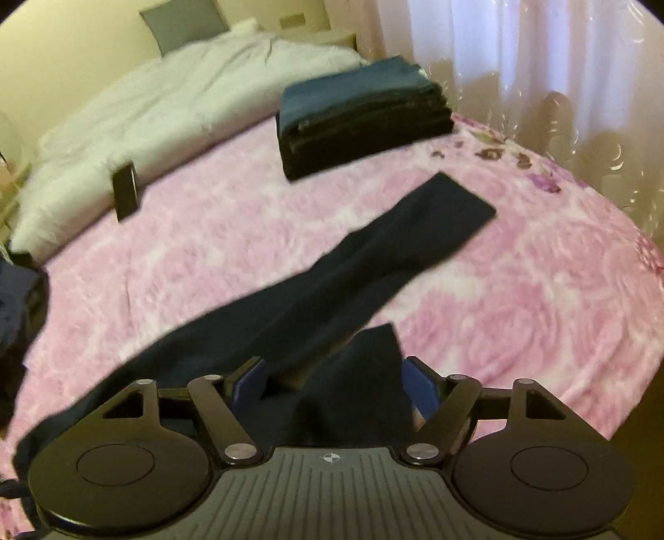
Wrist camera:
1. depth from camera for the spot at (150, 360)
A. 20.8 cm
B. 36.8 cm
B.
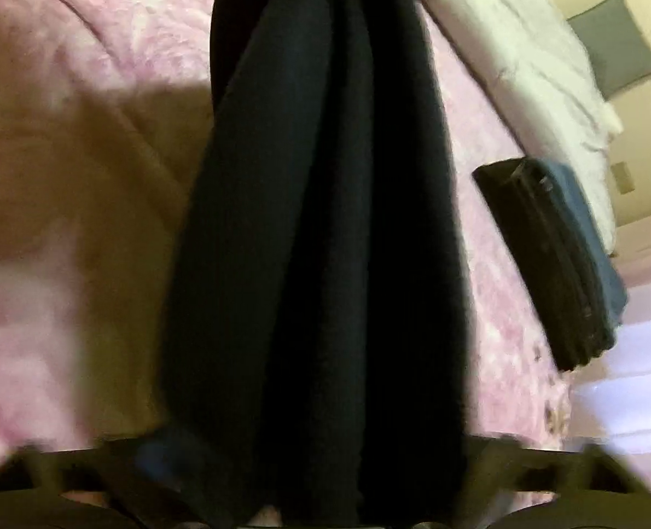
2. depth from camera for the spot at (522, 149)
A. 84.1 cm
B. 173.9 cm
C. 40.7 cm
A.
